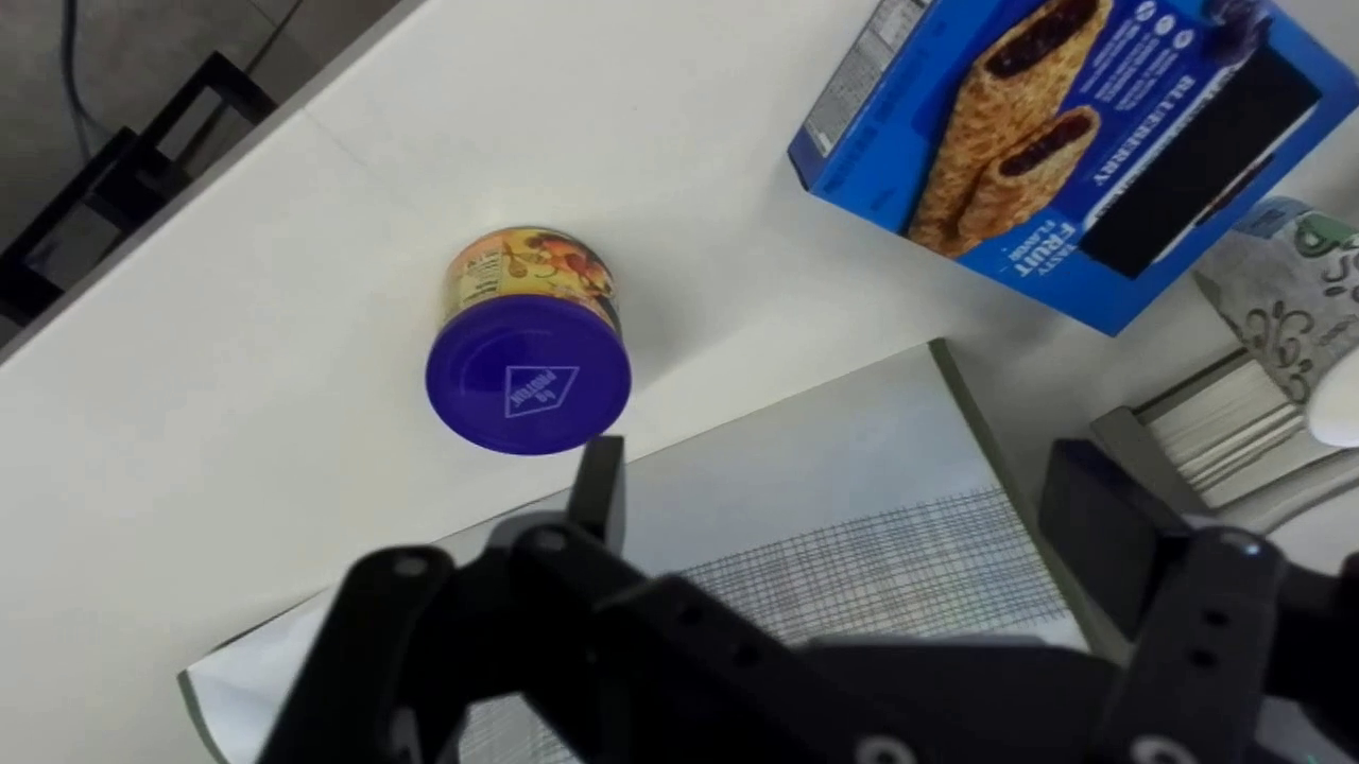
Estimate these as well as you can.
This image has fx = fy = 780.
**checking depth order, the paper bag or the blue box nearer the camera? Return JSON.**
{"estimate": "blue box"}

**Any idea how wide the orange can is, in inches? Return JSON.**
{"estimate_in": 3.1}

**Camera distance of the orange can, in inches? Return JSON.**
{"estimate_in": 12.5}

